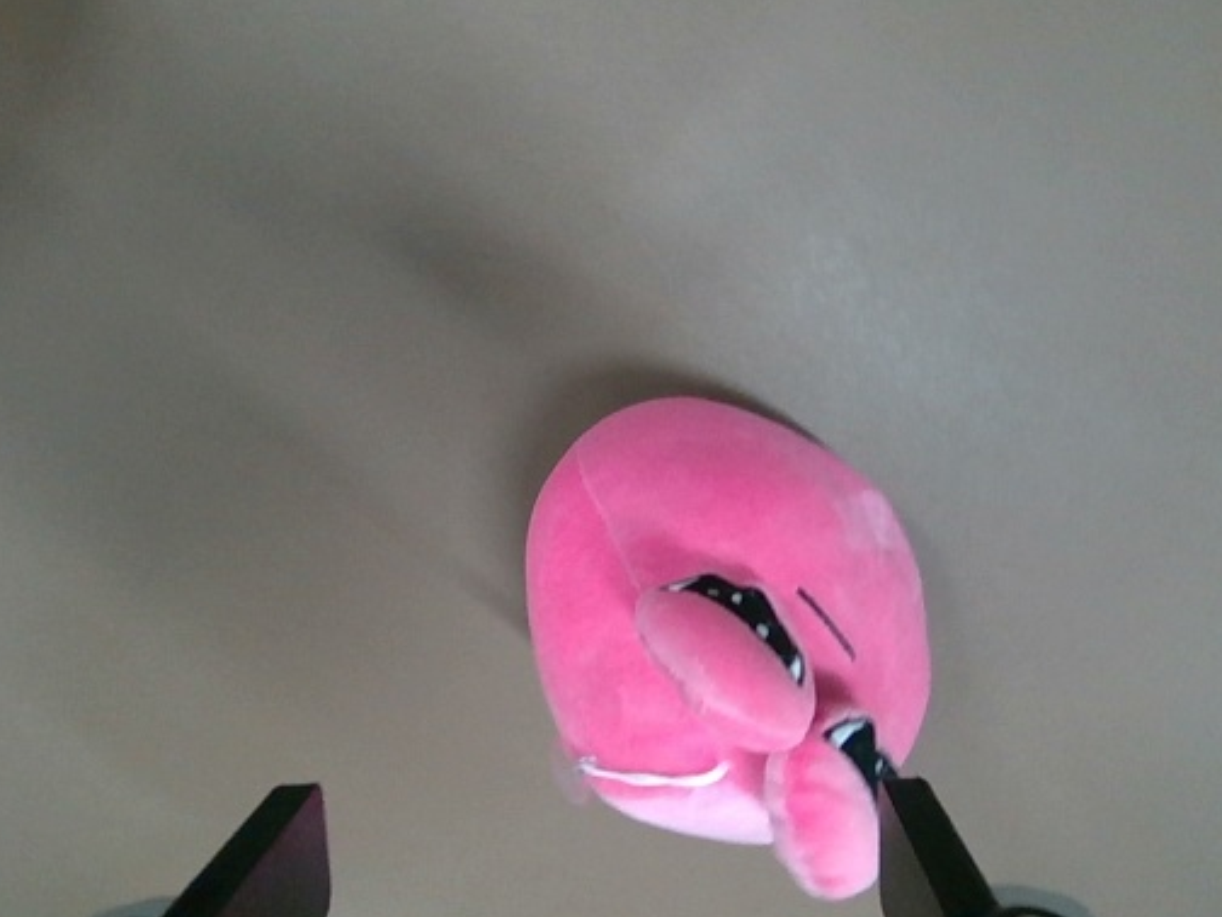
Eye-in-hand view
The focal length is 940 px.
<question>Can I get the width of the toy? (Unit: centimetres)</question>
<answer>17.1</answer>
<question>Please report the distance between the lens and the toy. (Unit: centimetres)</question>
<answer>30.1</answer>
